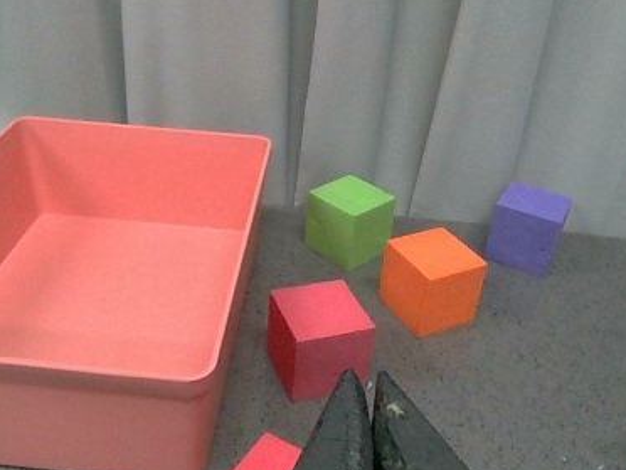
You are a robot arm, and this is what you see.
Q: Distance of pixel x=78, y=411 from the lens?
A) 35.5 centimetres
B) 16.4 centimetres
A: A
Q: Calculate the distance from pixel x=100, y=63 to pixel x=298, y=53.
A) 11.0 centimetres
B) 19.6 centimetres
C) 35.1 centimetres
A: B
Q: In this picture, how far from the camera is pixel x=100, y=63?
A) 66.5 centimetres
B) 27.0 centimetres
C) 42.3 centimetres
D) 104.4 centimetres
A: A
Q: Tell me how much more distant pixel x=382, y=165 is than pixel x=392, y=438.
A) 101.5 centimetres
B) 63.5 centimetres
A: B
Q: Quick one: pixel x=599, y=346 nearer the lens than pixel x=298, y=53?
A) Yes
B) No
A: A
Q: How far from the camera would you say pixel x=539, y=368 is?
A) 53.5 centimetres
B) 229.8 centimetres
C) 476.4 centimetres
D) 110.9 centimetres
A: A
